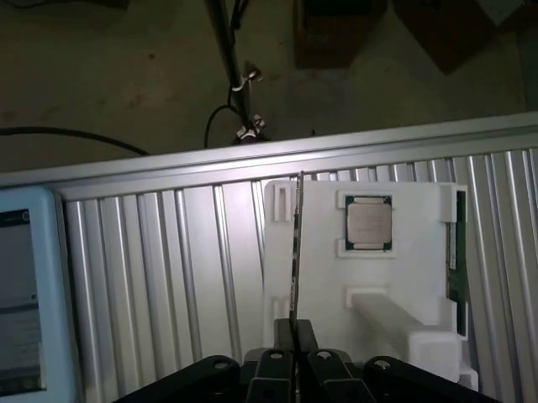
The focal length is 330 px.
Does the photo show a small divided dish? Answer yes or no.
no
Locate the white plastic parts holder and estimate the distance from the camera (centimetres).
323,278, 32.7 cm
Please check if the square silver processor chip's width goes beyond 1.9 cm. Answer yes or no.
yes
